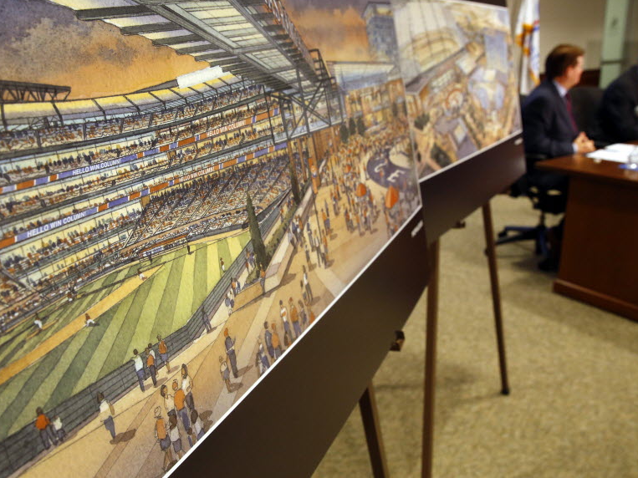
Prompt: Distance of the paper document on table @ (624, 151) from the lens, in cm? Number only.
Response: 303.1

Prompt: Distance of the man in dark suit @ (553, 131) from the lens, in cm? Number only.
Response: 310.7

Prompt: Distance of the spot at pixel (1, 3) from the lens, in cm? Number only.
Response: 74.4

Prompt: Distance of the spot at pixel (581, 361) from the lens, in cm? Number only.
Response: 243.2

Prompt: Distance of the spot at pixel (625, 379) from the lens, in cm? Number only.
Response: 231.8

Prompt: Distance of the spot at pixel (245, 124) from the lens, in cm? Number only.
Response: 93.6

